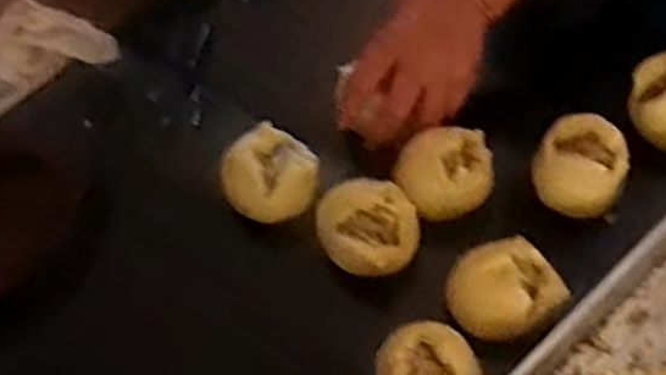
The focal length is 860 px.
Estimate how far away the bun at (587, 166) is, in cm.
67.9
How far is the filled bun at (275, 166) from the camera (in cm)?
69.9
